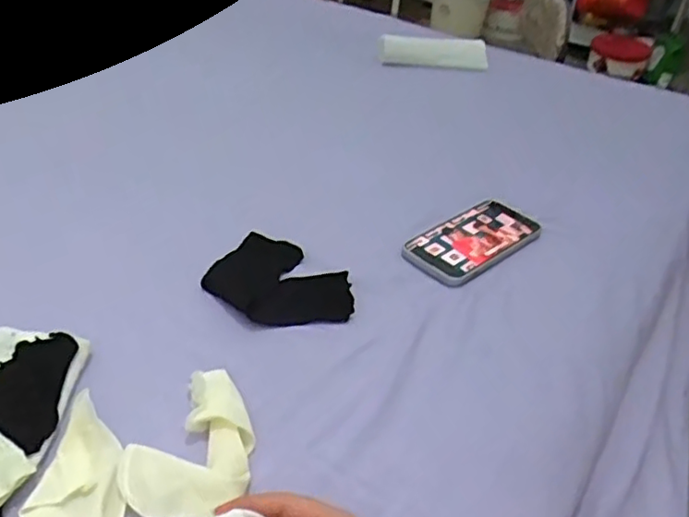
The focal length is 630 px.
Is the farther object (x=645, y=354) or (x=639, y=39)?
(x=639, y=39)

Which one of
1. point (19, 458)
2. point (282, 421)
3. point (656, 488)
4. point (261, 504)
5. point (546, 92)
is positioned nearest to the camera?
point (261, 504)

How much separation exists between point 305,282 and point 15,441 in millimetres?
281

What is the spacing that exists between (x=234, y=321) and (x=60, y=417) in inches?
6.33

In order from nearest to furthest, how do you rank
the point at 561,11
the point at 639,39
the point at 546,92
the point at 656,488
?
the point at 656,488, the point at 546,92, the point at 561,11, the point at 639,39

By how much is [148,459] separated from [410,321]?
0.817 ft

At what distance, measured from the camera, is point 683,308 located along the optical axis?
2.336ft

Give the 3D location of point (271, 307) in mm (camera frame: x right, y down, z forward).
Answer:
(-68, 46, 583)

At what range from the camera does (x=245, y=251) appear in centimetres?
63.2

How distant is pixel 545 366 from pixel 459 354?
0.073m

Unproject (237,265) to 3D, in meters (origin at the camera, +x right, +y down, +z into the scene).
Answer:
(-0.103, 0.007, 0.607)

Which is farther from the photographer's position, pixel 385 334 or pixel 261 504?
pixel 385 334

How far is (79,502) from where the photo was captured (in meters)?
0.412

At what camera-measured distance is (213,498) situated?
40.5cm

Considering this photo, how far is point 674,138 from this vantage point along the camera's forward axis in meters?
0.795

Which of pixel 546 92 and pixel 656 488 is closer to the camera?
pixel 656 488

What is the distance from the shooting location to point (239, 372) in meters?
0.514

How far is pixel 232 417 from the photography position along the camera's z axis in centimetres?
46.2

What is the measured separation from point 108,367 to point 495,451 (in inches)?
12.61

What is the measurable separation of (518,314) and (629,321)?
0.413 feet

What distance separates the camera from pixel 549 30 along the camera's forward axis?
4.675 ft

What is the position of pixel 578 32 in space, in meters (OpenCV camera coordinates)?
(0.878, -0.847, 2.349)

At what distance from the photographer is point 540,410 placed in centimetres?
50.3
